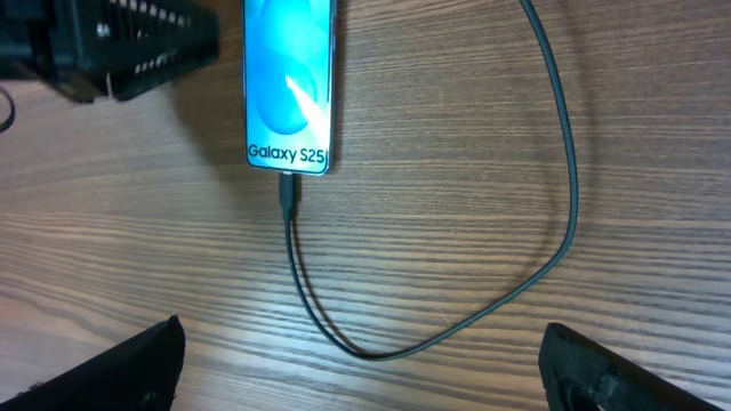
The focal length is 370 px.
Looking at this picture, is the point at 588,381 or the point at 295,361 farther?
the point at 295,361

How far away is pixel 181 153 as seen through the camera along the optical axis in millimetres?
307

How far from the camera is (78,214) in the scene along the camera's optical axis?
14.86 inches

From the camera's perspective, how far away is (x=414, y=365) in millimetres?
261

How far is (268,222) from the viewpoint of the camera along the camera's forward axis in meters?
0.286

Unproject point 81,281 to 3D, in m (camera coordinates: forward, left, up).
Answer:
(0.397, 0.303, -0.083)

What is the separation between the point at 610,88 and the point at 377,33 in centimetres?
13.3

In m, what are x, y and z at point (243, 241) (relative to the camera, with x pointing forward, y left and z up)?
(0.299, 0.095, -0.030)

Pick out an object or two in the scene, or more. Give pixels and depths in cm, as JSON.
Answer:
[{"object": "turquoise-screened phone", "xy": [289, 80], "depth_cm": 24.6}]

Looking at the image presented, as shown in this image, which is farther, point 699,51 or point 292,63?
point 292,63

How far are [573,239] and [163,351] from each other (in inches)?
8.10

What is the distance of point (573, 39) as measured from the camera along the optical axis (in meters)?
0.190

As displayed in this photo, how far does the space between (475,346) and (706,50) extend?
19.8 cm

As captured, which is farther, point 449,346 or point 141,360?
point 449,346

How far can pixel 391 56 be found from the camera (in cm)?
22.7

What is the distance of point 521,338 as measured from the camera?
0.750ft

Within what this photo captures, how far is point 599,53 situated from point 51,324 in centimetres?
59.3

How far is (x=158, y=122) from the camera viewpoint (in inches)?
12.25
